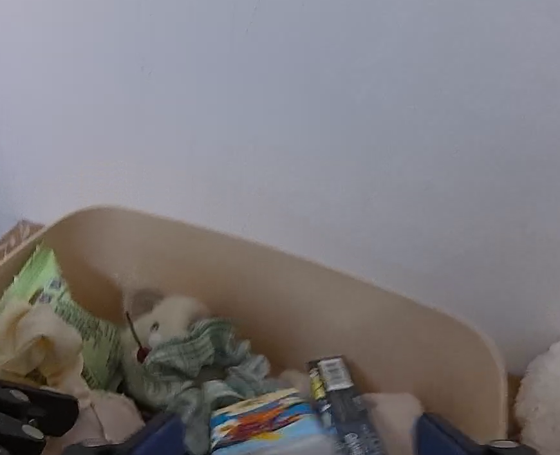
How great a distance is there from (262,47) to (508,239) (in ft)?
0.68

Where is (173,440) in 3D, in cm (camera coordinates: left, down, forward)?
(2.9, 5.6, 11.7)

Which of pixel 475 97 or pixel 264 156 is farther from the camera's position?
pixel 264 156

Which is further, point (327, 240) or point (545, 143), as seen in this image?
point (327, 240)

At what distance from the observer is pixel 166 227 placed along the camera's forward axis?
12.02 inches

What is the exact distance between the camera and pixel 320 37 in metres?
0.28

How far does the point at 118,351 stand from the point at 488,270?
10.19 inches

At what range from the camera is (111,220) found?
0.32 metres

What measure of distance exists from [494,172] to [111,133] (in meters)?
0.29

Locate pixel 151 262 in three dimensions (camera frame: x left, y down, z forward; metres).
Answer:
(0.087, 0.022, 0.319)

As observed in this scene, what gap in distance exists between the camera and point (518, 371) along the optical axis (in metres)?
0.35

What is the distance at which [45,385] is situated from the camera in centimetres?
19.8

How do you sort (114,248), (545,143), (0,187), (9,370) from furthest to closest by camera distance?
(0,187) → (114,248) → (545,143) → (9,370)

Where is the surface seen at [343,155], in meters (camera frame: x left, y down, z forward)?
(-0.042, -0.049, 0.319)

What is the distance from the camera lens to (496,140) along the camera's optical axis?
0.27 m

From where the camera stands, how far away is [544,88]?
0.24 meters

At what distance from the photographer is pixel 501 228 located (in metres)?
0.30

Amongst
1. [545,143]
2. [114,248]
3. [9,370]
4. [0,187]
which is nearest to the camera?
[9,370]

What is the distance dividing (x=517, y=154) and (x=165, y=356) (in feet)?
0.80

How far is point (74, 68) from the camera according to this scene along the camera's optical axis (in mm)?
358

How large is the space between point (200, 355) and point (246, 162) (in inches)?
6.03

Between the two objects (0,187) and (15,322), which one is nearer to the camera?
(15,322)

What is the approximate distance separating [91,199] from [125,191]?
0.158ft
